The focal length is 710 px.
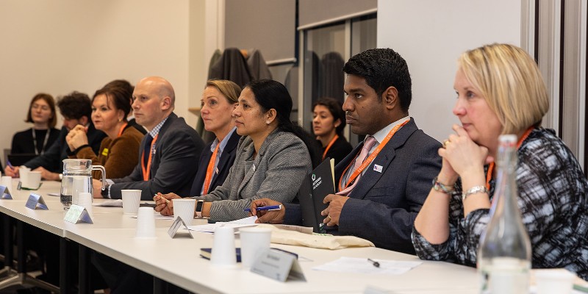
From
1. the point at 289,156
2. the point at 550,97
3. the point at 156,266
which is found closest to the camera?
the point at 156,266

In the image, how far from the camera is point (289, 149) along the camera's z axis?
3334 millimetres

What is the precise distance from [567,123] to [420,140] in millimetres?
546

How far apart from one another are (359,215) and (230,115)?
1.74 meters

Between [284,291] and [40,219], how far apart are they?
5.77 feet

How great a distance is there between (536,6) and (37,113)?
623cm

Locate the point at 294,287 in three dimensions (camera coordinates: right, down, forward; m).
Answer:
(0.00, 0.32, 1.59)

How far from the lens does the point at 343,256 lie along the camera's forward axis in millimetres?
2033

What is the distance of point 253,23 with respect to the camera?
7.10 metres

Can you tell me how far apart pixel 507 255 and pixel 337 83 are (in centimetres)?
525

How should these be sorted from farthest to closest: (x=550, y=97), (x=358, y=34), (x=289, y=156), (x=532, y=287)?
1. (x=358, y=34)
2. (x=289, y=156)
3. (x=550, y=97)
4. (x=532, y=287)

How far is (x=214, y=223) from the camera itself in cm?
293

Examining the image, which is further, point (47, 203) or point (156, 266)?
point (47, 203)

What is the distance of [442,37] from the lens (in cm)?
314

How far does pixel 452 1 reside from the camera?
309 cm

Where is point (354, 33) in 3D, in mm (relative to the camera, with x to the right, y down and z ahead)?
(530, -992, 6172)

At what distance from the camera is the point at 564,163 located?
1843mm

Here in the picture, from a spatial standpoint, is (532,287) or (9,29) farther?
(9,29)

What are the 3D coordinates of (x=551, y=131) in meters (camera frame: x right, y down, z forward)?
(0.70, -0.04, 1.92)

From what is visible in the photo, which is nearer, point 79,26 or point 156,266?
point 156,266

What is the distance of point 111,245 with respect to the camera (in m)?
2.25

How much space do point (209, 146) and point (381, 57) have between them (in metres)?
1.44

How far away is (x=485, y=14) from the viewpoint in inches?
114
